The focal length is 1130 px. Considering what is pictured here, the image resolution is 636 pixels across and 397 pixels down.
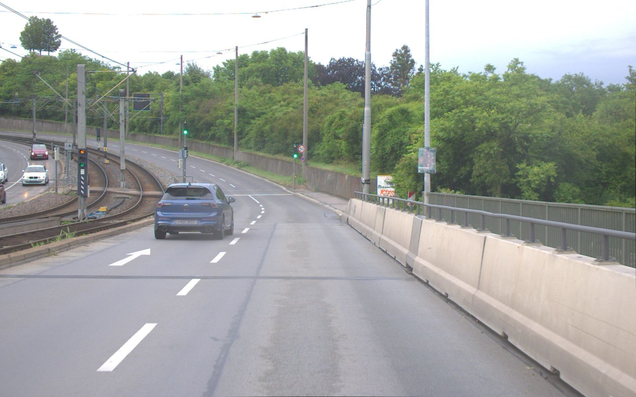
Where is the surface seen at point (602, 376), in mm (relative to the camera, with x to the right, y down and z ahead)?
(1920, 1217, 7608)

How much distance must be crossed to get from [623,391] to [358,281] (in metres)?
10.0

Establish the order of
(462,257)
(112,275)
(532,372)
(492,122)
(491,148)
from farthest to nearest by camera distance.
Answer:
(491,148), (492,122), (112,275), (462,257), (532,372)

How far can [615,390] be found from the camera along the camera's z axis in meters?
7.26

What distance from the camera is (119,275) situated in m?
17.5

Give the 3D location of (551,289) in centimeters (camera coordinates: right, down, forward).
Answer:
(199, 80, 958)

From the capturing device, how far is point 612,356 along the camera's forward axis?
7569 millimetres

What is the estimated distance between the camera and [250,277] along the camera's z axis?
57.0 ft

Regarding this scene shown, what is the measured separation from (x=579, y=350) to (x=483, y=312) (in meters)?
4.10

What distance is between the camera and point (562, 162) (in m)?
42.7

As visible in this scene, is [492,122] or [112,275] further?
[492,122]

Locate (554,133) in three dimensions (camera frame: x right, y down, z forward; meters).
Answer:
(9.04, -2.30, 42.95)

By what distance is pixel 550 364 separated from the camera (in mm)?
9109

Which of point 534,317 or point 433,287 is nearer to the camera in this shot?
point 534,317

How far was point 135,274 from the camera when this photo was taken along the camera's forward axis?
17630 millimetres

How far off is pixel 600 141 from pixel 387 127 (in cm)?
1621

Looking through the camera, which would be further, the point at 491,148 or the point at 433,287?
the point at 491,148

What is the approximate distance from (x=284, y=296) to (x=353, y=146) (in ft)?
199

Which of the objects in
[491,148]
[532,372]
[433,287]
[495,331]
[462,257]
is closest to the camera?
[532,372]

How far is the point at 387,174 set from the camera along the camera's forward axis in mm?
59788

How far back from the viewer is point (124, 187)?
7678cm

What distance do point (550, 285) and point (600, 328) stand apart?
5.37 feet

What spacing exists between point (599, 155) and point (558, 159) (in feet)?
5.78
